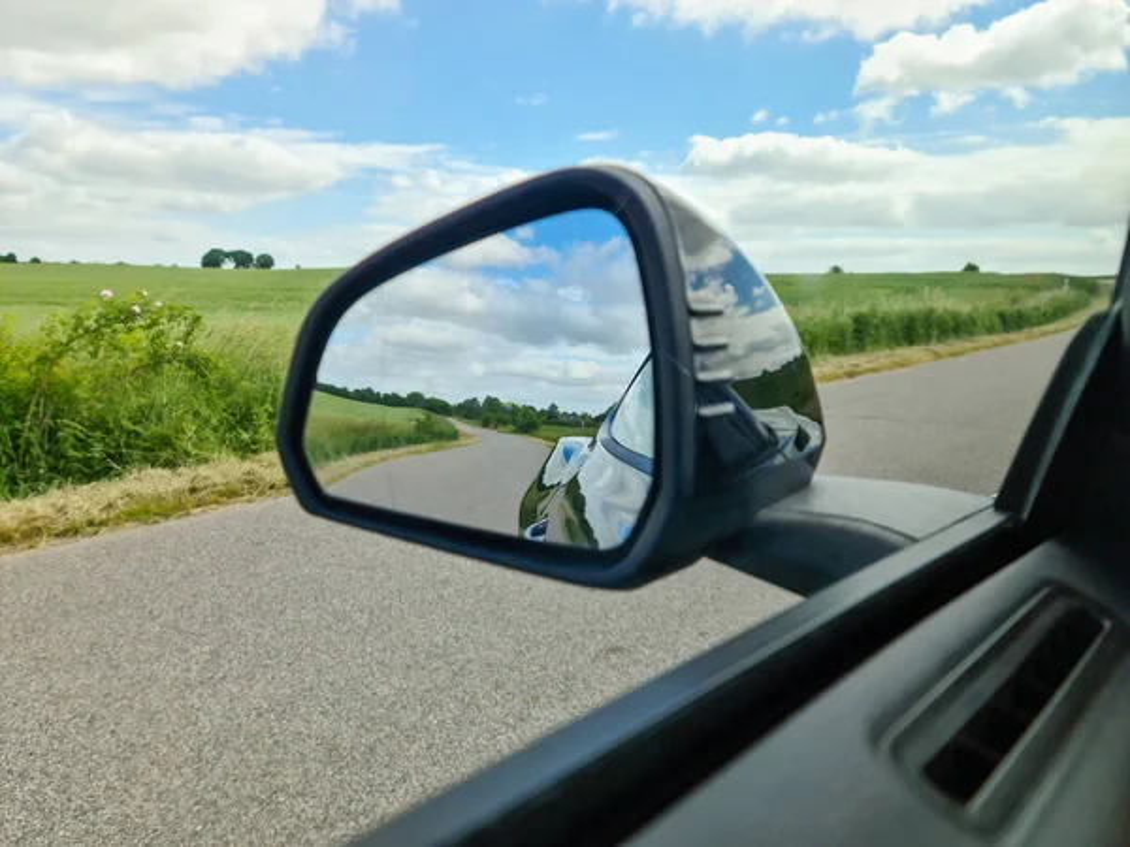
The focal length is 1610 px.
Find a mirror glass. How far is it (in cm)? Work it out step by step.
Pixel: (498, 386)
Edges: (309, 454), (645, 337)
Size in the image = √((645 − 309)² + (454 − 337)²) = 356 px
Physical size ≈ 17.4 cm
Depth = focal length × physical size ÷ size in the image = 1610 × 17.4 ÷ 356 = 78.7 cm
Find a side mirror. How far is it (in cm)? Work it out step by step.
Pixel: (554, 386)
Edges: (283, 398), (810, 375)
Size in the image = √((810 − 283)² + (398 − 375)²) = 528 px
Physical size ≈ 25.2 cm
Depth = focal length × physical size ÷ size in the image = 1610 × 25.2 ÷ 528 = 76.8 cm
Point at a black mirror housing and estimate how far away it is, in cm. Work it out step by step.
Pixel: (677, 388)
Edges: (304, 328), (820, 433)
Size in the image = √((820 − 304)² + (433 − 328)²) = 527 px
Physical size ≈ 23.5 cm
Depth = focal length × physical size ÷ size in the image = 1610 × 23.5 ÷ 527 = 71.8 cm
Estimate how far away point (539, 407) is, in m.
0.764
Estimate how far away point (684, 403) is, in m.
0.696
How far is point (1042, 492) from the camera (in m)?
0.917
